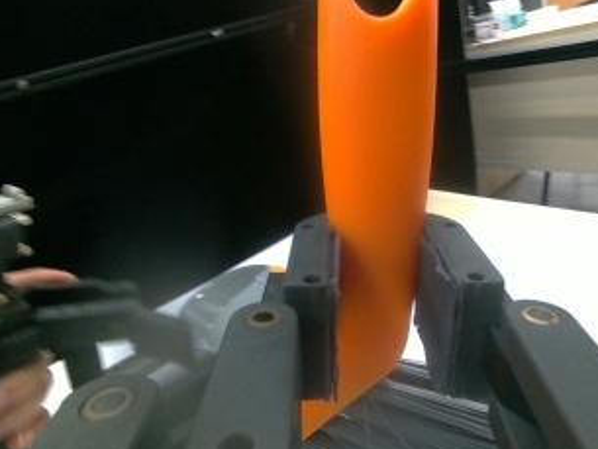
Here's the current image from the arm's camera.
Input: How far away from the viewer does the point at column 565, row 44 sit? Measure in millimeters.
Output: approximately 978 mm
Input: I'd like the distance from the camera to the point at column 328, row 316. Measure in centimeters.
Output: approximately 7.4 cm
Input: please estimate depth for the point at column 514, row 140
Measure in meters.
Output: approximately 1.519 m
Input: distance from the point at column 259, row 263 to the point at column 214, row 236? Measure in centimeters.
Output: approximately 71.9 cm
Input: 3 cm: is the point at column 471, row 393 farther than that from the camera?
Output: yes
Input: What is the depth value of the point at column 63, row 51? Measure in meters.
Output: approximately 1.048 m
